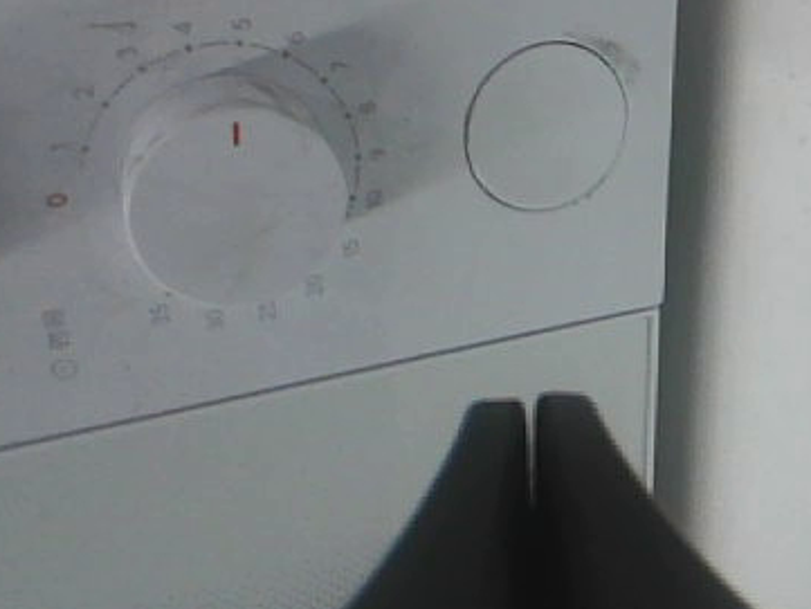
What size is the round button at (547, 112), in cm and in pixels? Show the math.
Real span: about 3.5 cm
Endpoints: (547, 41), (547, 210)
Span in the image = 210 - 41 = 169 px
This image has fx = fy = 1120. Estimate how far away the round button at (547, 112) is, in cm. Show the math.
Distance from the camera = focal length * real span / span in the image = 1120 * 3.5 / 169 = 23.2 cm
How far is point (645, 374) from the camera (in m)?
0.254
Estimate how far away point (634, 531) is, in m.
0.090
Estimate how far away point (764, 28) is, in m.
0.225
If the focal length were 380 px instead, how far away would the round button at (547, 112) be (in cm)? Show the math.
Distance from the camera = focal length * real span / span in the image = 380 * 3.5 / 169 = 7.9 cm
